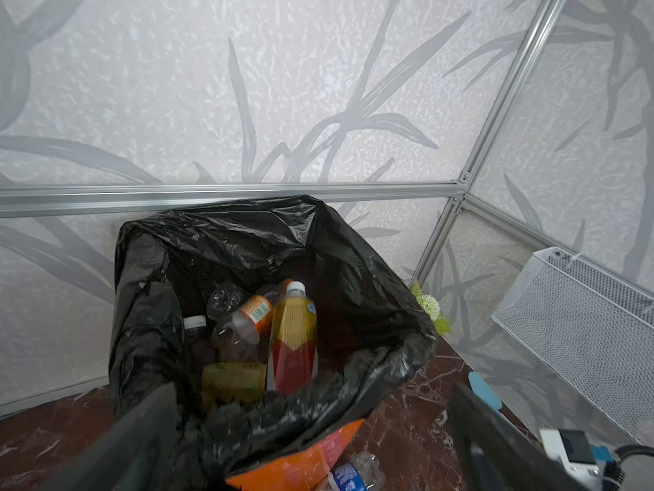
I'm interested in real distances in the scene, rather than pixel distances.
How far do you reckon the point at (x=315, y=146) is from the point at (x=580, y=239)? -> Straight-line distance, the point at (x=315, y=146) to the point at (x=580, y=239): 57.9 cm.
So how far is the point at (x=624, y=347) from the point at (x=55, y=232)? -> Going straight from the point at (x=624, y=347) to the point at (x=55, y=232) covers 99.4 cm.
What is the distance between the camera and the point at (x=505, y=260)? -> The camera's distance to the point at (x=505, y=260) comes out to 72.6 cm.
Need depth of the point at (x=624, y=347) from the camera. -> The point at (x=624, y=347) sits 55.2 cm from the camera.
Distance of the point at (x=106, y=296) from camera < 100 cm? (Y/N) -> Y.
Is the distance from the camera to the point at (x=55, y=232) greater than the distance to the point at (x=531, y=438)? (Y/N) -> N.
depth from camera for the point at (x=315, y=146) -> The range from the camera to the point at (x=315, y=146) is 51.7 cm.
